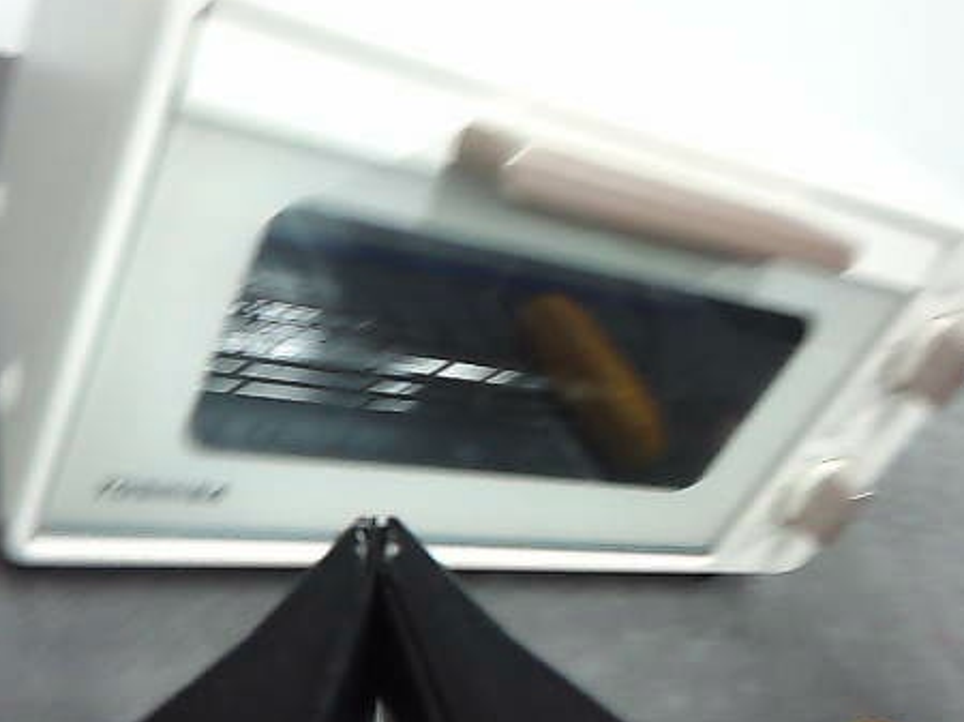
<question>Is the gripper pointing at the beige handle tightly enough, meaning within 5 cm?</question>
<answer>nope</answer>
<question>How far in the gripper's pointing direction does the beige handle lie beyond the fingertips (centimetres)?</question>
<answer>15.1 cm</answer>
